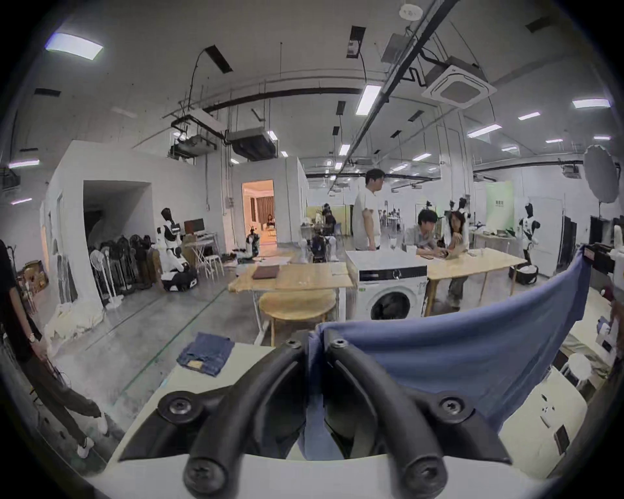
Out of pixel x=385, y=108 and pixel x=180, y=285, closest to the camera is pixel x=180, y=285.
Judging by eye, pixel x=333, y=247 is 2.7 meters from the camera.
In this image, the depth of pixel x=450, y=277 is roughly 1.2 meters.
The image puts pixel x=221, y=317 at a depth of 2.2 meters.
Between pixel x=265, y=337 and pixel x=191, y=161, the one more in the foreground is pixel x=265, y=337.
